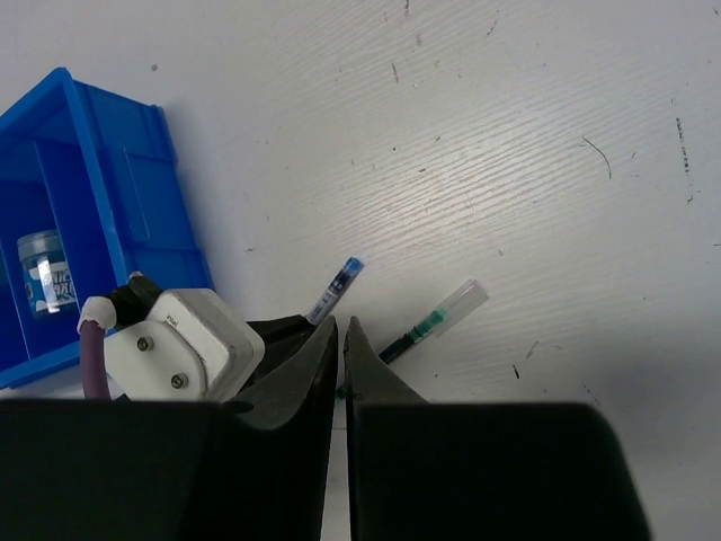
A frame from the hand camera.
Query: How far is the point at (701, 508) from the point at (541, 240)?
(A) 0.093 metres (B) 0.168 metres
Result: B
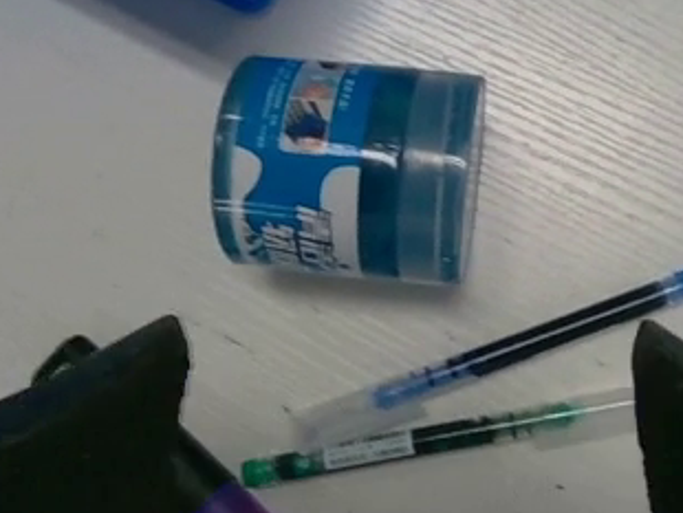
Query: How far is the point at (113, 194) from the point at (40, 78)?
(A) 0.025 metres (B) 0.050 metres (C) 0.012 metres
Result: B
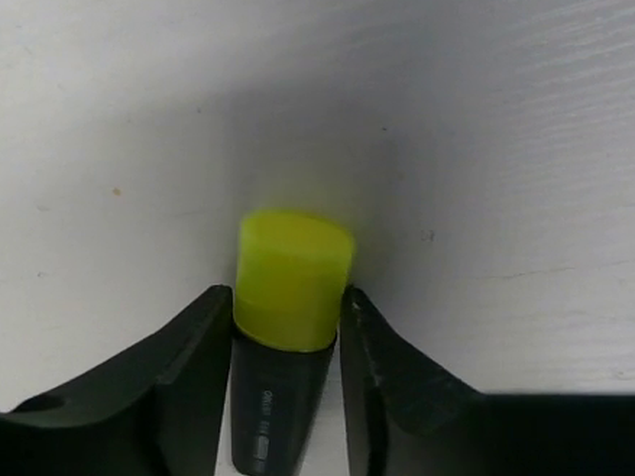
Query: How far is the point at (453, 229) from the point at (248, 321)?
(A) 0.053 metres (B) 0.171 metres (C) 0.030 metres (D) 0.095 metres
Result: A
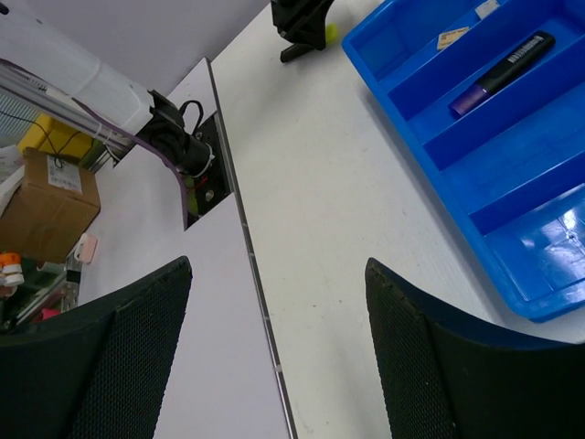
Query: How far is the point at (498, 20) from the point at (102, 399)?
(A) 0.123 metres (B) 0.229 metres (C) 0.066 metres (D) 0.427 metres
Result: D
